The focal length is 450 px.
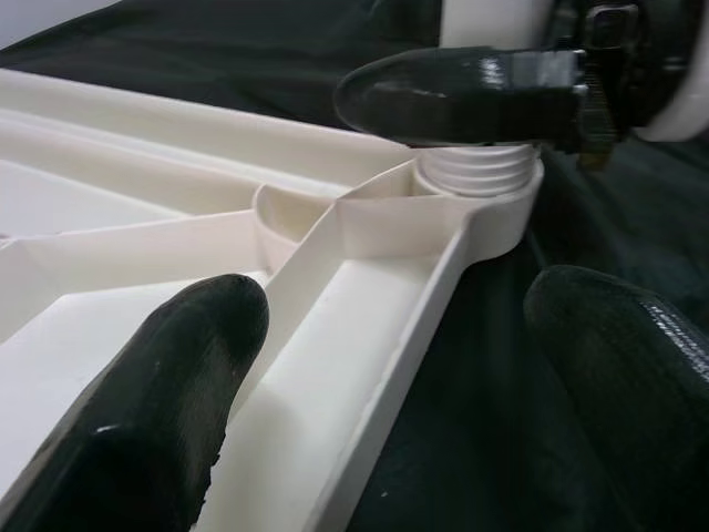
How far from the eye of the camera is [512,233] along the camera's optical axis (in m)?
0.191

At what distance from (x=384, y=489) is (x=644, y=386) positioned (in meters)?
0.086

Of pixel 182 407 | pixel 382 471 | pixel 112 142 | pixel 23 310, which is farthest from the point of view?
pixel 112 142

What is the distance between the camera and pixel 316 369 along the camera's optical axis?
15.0 cm

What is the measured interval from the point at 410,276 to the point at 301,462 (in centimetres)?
8.2

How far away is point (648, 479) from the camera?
0.063 meters

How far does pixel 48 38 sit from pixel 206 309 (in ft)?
2.038

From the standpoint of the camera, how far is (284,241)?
17.5 centimetres

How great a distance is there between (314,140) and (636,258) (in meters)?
0.156

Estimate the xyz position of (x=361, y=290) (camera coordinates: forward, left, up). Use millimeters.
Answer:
(176, -1, -10)

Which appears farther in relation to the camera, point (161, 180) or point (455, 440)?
point (161, 180)

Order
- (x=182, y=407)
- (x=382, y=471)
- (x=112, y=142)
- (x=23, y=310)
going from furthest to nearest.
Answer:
(x=112, y=142) → (x=23, y=310) → (x=382, y=471) → (x=182, y=407)

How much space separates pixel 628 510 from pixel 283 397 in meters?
0.100

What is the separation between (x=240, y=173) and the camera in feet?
0.712

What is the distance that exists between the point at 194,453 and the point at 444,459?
9.1cm

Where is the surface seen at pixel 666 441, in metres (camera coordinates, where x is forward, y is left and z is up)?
(0.062, -0.042, -0.024)

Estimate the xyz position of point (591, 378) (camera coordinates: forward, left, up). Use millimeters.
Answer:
(77, -39, -19)

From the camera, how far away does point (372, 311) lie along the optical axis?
168 millimetres

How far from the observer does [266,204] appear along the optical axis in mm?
189

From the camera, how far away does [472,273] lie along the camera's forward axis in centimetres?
19.7

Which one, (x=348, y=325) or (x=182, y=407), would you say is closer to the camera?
(x=182, y=407)

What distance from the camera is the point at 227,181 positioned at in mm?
215

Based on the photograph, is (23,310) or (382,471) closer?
(382,471)
